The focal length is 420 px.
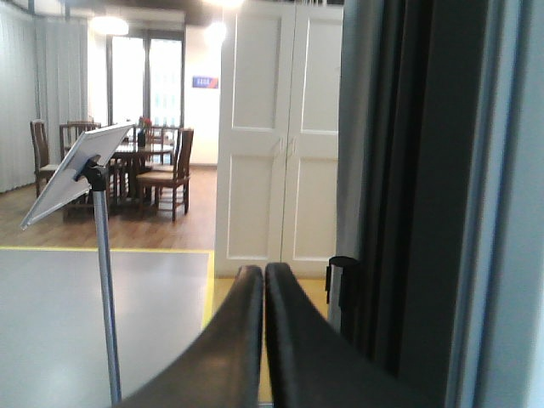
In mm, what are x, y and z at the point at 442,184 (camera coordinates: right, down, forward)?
(118, -2, 275)

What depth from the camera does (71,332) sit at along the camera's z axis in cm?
219.6

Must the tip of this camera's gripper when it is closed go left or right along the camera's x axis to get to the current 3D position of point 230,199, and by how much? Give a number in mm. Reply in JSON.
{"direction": "left", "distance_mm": 211}

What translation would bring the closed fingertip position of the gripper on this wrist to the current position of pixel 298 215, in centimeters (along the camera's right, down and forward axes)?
(27.1, 17.1, 289.2)

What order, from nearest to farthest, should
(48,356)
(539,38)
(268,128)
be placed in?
(539,38), (48,356), (268,128)

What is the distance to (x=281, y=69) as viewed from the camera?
110.15 inches

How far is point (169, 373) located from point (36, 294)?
2.975 m

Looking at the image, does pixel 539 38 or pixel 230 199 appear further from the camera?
pixel 230 199

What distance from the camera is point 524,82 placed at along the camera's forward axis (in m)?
0.248

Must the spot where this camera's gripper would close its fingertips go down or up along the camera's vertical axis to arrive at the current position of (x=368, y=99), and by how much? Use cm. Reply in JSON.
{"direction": "up", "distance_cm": 22.6}

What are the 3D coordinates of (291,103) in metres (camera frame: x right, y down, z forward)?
(0.210, -0.567, 2.839)

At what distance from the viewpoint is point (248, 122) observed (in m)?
2.842

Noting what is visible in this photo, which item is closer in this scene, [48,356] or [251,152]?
[48,356]

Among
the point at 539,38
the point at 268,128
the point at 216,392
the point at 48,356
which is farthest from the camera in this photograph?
the point at 268,128

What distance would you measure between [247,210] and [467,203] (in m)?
2.730

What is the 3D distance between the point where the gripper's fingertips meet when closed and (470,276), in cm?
20.6

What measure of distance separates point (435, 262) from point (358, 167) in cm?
75.2

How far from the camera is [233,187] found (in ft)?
9.635

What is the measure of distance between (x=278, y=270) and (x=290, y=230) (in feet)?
9.615

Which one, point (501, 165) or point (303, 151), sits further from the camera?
point (303, 151)

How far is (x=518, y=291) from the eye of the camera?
25.5 centimetres

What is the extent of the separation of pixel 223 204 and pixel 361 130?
203.8cm

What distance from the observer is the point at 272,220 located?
301.2cm

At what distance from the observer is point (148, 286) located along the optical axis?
9.228ft

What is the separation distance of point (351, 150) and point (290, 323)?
0.956 metres

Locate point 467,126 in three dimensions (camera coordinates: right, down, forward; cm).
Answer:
(12.9, -3.8, 26.4)

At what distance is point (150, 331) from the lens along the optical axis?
7.366 feet
